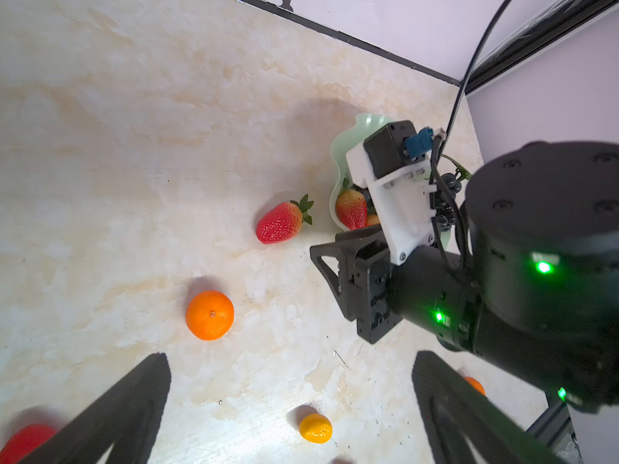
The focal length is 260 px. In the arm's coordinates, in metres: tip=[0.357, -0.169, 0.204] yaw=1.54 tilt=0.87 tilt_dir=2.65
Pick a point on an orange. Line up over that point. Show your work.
Orange: pixel (209, 318)
Spot straight below the gripper: (201, 331)
Gap right in the image ≈ 0.006 m
Gap up in the image ≈ 0.010 m
Image right, in the arm's axes = (cos(yaw), sin(yaw)) = (cos(1.54), sin(1.54)) = (0.031, 1.000)
Image up, in the arm's axes = (-sin(yaw), cos(yaw)) = (-1.000, 0.031)
Move = gap right · image right + gap up · image up = 0.006 · (0.031, 1.000) + 0.010 · (-1.000, 0.031) = (-0.010, 0.006) m
Target = tip + move = (0.357, -0.169) + (-0.010, 0.006) = (0.347, -0.163) m
Length of the move = √((-0.010)² + 0.006²) = 0.012 m
Lined up before moving (within 0.02 m)? 0.012 < 0.02, so yes
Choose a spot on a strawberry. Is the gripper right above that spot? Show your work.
Strawberry: pixel (281, 224)
Spot straight below the gripper: (201, 331)
Gap right in the image ≈ 0.080 m
Gap up in the image ≈ 0.103 m
Image right, in the arm's axes = (cos(yaw), sin(yaw)) = (cos(1.54), sin(1.54)) = (0.031, 1.000)
Image up, in the arm's axes = (-sin(yaw), cos(yaw)) = (-1.000, 0.031)
Move = gap right · image right + gap up · image up = 0.080 · (0.031, 1.000) + 0.103 · (-1.000, 0.031) = (-0.101, 0.083) m
Target = tip + move = (0.357, -0.169) + (-0.101, 0.083) = (0.256, -0.086) m
Length of the move = √((-0.101)² + 0.083²) = 0.131 m
Lined up (within 0.02 m)? 0.131 ≥ 0.02, so no
